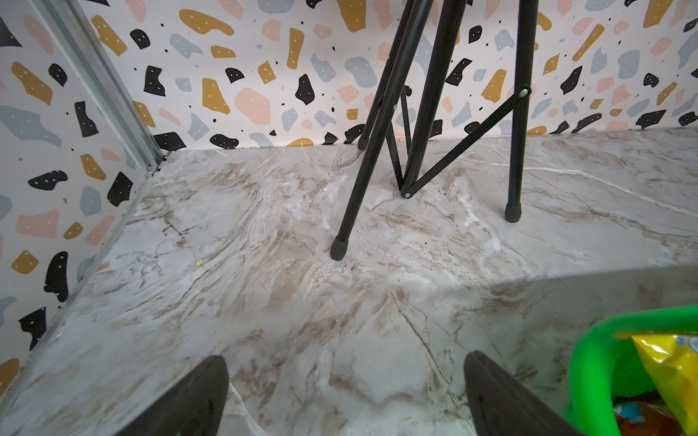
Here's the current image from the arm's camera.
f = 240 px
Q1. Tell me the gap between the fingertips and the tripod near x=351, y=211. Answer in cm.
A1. roughly 16.5 cm

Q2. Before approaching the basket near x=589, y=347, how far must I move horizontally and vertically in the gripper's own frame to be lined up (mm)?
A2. You'd move 136 mm to the right and 29 mm down.

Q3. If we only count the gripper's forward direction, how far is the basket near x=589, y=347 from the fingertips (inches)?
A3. About 1.2 in, forward only.

